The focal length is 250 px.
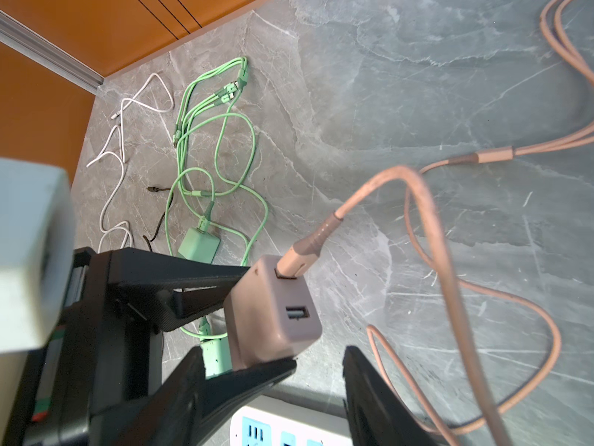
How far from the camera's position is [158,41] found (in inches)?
20.42

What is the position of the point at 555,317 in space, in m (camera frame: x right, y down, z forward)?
(0.174, 0.059, 0.188)

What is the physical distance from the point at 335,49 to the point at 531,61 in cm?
18.2

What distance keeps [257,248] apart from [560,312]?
25.4 centimetres

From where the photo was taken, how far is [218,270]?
0.433ft

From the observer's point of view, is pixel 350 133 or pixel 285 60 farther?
pixel 285 60

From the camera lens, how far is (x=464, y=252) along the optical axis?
215 millimetres

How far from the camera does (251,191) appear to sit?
31.7 centimetres

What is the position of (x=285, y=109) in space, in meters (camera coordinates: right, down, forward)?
(-0.017, -0.137, 0.321)

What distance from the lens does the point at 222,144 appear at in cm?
36.1

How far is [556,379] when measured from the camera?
18.2 centimetres

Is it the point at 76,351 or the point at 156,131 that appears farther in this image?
the point at 156,131

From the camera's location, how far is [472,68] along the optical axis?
0.24 metres

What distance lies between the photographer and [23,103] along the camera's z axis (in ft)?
1.71

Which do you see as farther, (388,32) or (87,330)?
(388,32)

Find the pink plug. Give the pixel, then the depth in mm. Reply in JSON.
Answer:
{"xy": [273, 313], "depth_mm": 105}

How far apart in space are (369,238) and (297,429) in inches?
6.64

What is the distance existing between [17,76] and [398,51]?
2.644 ft
